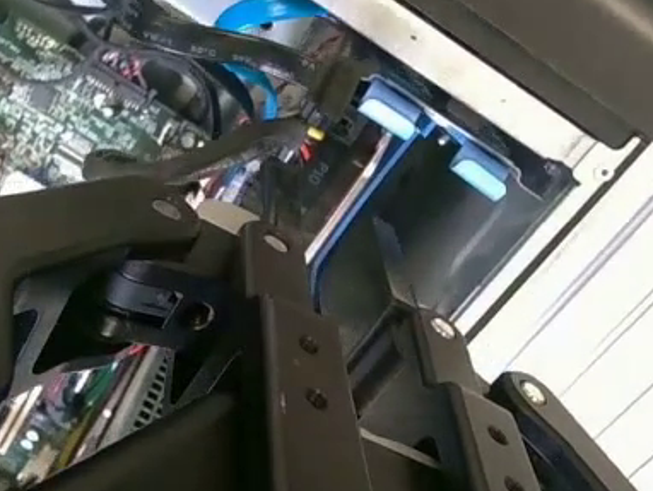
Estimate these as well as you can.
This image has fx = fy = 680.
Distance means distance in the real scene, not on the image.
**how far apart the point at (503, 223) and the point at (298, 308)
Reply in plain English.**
Close to 5.0in.

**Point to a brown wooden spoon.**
This image doesn't seem to have a brown wooden spoon in it.

